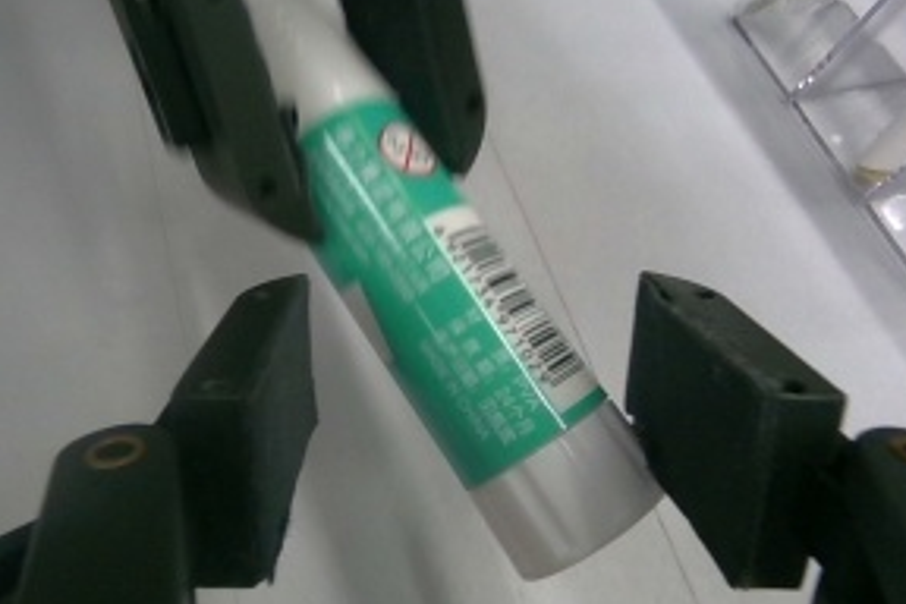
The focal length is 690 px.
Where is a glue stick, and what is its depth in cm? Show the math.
Position in the image: (511, 404)
Edge pixels: (258, 7), (603, 544)
Apparent span = √((603 − 258)² + (544 − 7)²) = 638 px
True span ≈ 8.8 cm
Distance from the camera = focal length × true span / apparent span = 690 × 8.8 / 638 = 9.5 cm
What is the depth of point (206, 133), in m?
0.095
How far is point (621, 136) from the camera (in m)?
0.206
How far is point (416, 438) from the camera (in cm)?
15.3
